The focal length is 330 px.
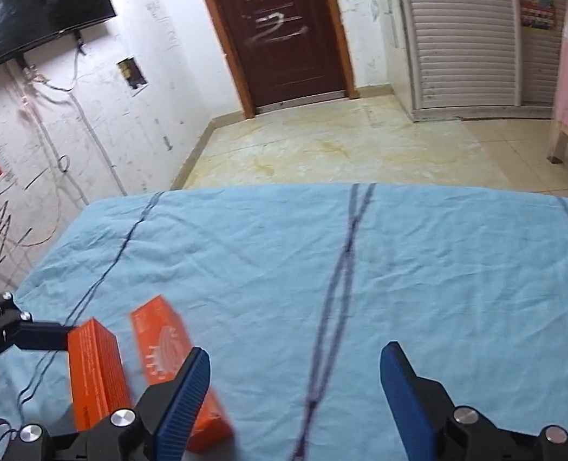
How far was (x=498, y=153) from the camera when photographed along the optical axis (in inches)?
58.86

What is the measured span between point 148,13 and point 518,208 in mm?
2359

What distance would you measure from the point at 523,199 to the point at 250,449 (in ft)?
0.785

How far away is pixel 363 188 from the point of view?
0.814ft

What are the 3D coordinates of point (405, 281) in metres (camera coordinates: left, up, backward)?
(-0.069, -0.028, -0.177)

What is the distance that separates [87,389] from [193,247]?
0.138 metres

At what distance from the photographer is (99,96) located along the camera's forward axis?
1.290m

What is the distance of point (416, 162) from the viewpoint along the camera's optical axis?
62.66 inches

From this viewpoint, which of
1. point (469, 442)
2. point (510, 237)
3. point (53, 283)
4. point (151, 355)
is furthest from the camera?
point (53, 283)

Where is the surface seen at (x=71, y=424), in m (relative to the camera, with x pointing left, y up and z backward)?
(0.137, -0.117, -0.151)

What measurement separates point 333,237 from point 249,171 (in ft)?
5.752

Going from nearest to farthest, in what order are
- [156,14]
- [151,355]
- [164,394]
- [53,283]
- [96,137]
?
[164,394]
[151,355]
[53,283]
[96,137]
[156,14]

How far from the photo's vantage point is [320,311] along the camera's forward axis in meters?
0.178

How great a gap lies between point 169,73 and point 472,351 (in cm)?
235.9

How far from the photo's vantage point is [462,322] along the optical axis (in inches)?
5.84

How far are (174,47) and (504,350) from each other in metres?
2.564

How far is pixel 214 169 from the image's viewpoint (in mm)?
2055

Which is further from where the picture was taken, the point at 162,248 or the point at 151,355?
the point at 162,248

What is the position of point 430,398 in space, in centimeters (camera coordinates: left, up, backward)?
(-4.1, -4.6, -7.7)

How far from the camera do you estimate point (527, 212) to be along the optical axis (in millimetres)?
188

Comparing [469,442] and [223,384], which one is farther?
[223,384]

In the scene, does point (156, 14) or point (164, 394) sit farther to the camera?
point (156, 14)

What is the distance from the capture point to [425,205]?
21.8cm
